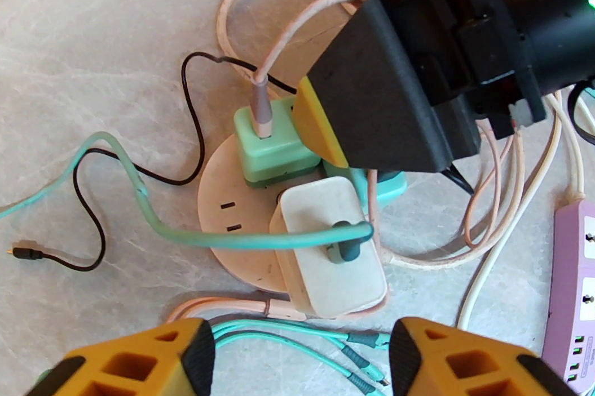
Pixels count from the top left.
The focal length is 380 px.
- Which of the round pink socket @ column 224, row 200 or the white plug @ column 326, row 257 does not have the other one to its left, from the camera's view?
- the round pink socket
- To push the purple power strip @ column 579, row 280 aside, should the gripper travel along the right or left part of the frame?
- right
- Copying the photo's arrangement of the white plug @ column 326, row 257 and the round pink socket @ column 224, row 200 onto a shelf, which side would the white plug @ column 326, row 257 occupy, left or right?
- right
